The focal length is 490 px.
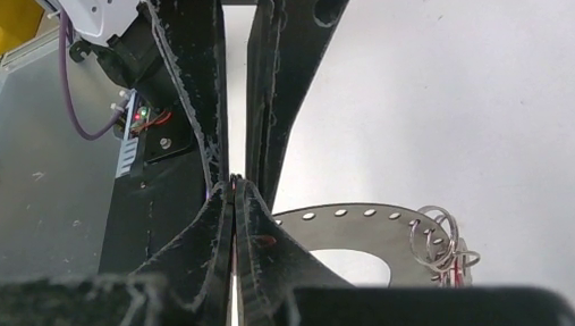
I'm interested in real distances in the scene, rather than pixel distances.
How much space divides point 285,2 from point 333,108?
39.2 centimetres

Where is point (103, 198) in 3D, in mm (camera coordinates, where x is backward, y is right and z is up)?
(-584, -226, -43)

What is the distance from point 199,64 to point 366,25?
452mm

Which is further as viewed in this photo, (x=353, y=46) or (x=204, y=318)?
(x=353, y=46)

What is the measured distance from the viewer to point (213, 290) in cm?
7.2

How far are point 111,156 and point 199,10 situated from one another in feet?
1.79

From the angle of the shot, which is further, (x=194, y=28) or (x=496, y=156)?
(x=496, y=156)

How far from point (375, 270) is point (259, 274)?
0.34 meters

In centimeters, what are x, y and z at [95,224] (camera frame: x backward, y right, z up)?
(-56.6, -22.8, -7.3)

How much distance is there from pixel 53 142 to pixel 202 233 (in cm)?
68.4

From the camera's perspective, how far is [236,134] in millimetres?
557

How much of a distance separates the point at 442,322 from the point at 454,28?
0.51m

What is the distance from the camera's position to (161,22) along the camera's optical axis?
120mm

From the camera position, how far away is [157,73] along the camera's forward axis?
58.3 centimetres

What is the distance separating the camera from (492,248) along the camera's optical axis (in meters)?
0.38

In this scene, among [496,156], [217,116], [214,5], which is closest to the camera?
[214,5]

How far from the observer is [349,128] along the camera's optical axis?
1.588 feet

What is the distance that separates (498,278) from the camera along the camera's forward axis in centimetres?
36.2

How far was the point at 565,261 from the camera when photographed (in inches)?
13.84

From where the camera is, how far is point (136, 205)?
1.802 feet

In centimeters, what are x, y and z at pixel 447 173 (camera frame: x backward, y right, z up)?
(-41.9, 13.0, -0.8)

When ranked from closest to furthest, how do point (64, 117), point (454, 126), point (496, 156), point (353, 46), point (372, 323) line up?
1. point (372, 323)
2. point (496, 156)
3. point (454, 126)
4. point (353, 46)
5. point (64, 117)

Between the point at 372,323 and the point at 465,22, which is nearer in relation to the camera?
the point at 372,323
